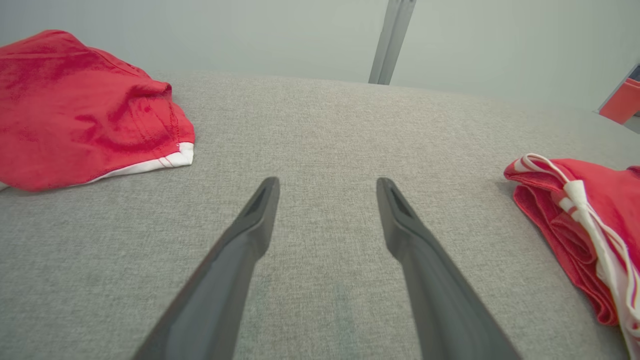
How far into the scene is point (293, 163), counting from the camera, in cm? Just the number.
21.7
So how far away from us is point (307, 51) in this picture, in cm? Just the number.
64.6
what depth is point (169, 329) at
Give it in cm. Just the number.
5.1
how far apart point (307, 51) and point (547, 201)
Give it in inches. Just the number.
24.1
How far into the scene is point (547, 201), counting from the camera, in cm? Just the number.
19.6
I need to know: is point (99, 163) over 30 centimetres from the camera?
No.
